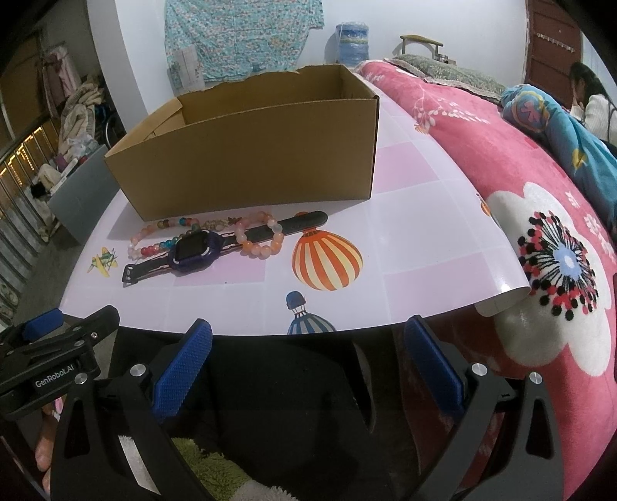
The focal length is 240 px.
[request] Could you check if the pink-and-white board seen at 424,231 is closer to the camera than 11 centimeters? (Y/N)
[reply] N
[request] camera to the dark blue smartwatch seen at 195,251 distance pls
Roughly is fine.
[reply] 21 centimeters
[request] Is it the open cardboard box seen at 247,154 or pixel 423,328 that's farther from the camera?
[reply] the open cardboard box seen at 247,154
